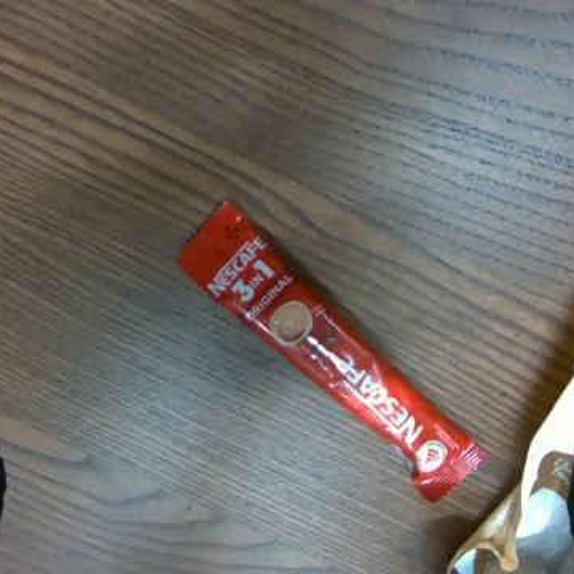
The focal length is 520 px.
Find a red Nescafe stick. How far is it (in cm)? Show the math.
Location: (230, 260)
Endpoints: (200, 229), (456, 482)
Apparent size = √((456 - 200)² + (482 - 229)²) = 360 px
Actual size ≈ 15.5 cm
Distance from the camera = focal length · actual size / apparent size = 520 · 15.5 / 360 = 22.4 cm
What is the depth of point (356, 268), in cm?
21.3
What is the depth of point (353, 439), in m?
0.23
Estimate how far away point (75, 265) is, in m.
0.22
